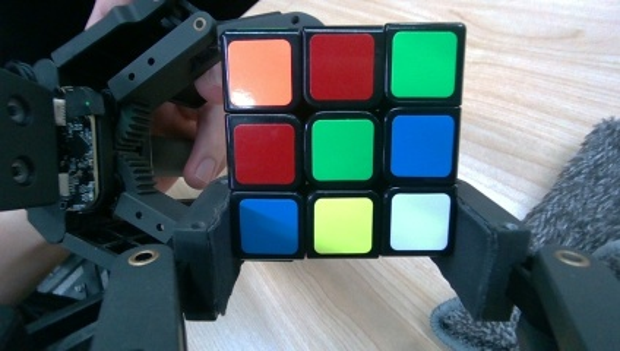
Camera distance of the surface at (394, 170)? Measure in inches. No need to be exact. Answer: 3 in
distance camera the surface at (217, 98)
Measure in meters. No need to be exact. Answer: 0.14 m
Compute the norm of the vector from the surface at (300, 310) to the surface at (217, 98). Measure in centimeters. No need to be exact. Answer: 13 cm
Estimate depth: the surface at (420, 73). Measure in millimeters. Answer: 72 mm
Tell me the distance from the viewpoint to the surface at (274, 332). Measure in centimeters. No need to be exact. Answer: 19 cm
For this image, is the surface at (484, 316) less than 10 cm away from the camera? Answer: yes
